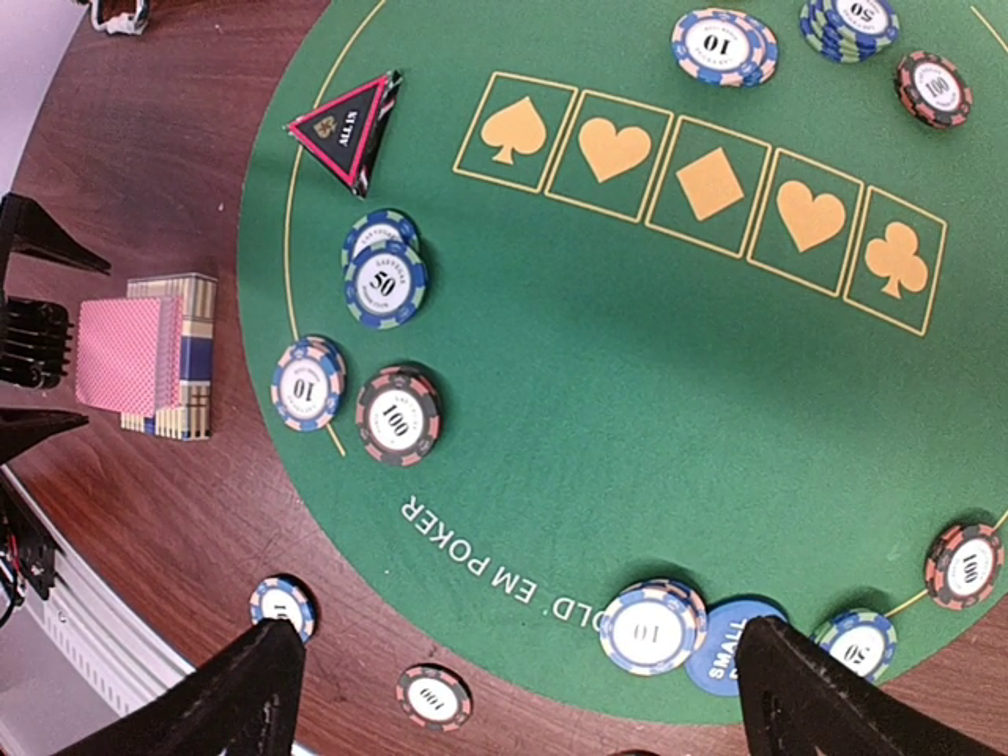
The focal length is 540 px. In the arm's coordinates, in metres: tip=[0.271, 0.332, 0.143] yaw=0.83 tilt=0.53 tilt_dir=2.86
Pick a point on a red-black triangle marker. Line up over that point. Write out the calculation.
Red-black triangle marker: pixel (340, 133)
Spot straight below the gripper: (596, 520)
Gap right in the picture ≈ -0.114 m
Gap up in the picture ≈ 0.183 m
Picture right, in the arm's axes = (cos(yaw), sin(yaw)) = (cos(0.83), sin(0.83)) = (0.675, 0.738)
Picture up, in the arm's axes = (-sin(yaw), cos(yaw)) = (-0.738, 0.675)
Move = gap right × picture right + gap up × picture up = -0.114 × (0.675, 0.738) + 0.183 × (-0.738, 0.675) = (-0.212, 0.039) m
Target = tip + move = (0.271, 0.332) + (-0.212, 0.039) = (0.059, 0.371) m
Distance to move = √((-0.212)² + 0.039²) = 0.216 m
Lined up before moving (within 0.02 m)? 0.216 ≥ 0.02, so no
